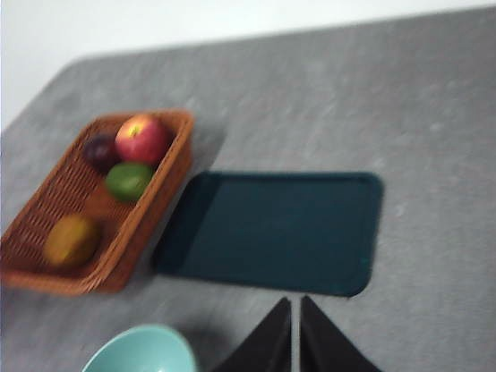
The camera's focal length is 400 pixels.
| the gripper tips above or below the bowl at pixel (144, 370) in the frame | above |
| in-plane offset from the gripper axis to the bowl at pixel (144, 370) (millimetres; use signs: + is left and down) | [147, 216] |
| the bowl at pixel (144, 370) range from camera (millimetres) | 398 |
